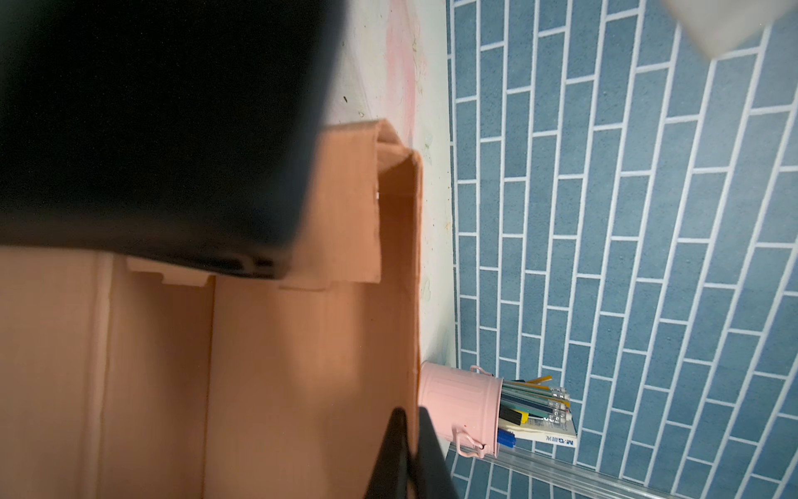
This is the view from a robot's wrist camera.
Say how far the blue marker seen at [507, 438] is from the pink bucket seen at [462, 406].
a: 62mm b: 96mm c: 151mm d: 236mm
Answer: a: 62mm
